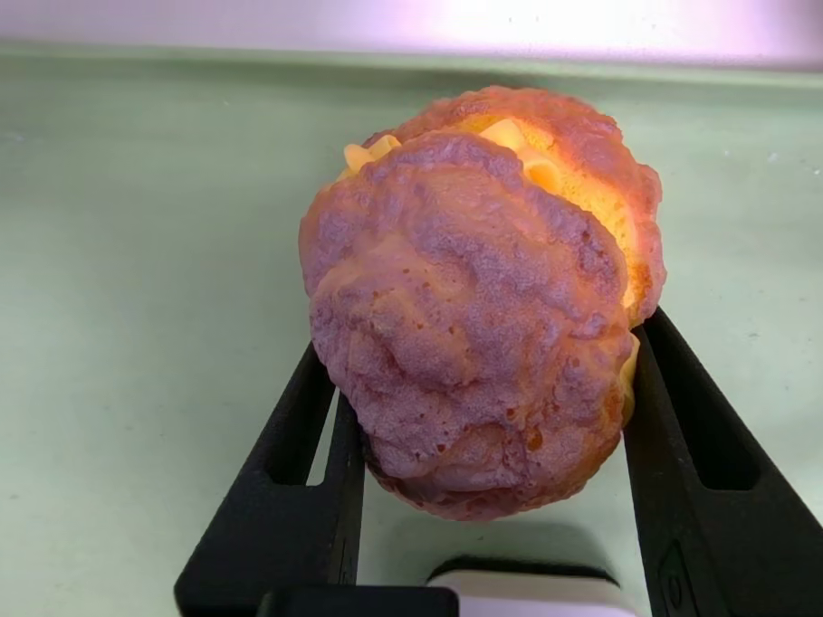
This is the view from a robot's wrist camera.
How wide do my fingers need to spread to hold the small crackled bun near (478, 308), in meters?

0.067 m.

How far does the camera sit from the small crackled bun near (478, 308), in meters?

0.095 m.

